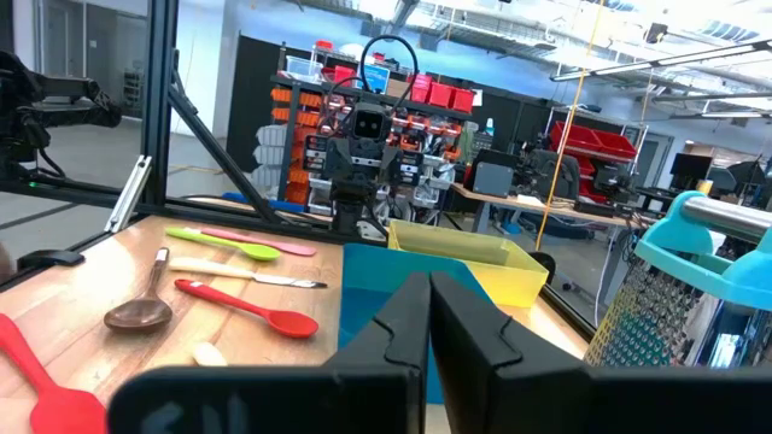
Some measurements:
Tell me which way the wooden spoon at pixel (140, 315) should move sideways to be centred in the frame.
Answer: right
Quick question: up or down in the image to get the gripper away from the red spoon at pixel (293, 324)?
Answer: up
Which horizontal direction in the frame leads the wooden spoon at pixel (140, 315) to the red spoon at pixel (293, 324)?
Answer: right
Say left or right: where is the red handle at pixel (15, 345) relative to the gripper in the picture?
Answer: left
